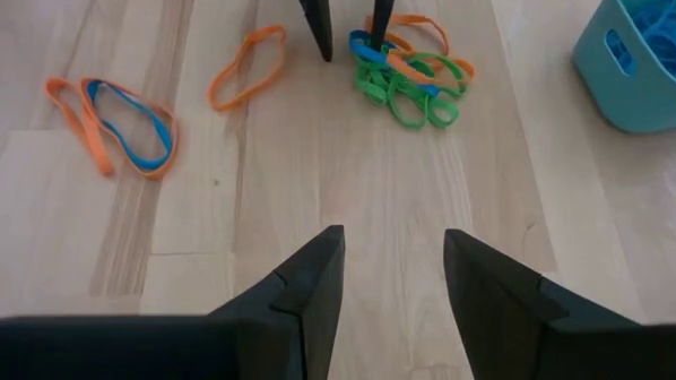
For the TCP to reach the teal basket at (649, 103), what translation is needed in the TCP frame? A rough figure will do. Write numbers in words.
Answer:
Right one hundred sixty-six millimetres, up twenty millimetres and forward one hundred thirty millimetres
